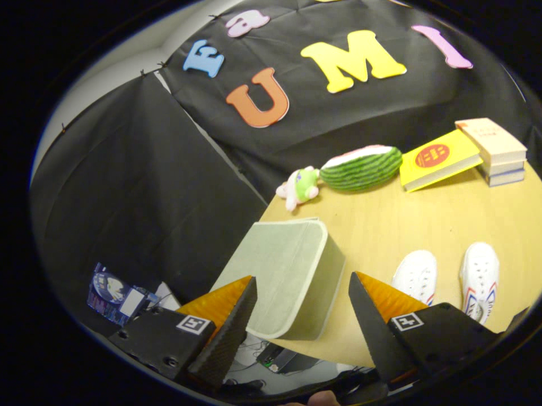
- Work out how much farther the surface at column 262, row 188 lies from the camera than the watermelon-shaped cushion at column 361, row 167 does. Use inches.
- approx. 22.0 inches
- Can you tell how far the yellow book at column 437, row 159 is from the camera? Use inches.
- approx. 13.5 inches
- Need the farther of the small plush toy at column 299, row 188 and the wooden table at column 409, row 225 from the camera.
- the small plush toy
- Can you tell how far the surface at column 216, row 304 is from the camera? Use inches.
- approx. 3.8 inches
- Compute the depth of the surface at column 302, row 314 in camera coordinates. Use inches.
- approx. 9.7 inches
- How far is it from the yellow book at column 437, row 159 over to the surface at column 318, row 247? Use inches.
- approx. 18.3 inches
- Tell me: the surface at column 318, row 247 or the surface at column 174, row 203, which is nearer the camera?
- the surface at column 318, row 247
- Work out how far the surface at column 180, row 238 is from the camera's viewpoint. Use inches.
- approx. 37.5 inches
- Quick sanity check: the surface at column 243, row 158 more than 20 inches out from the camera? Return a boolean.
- true
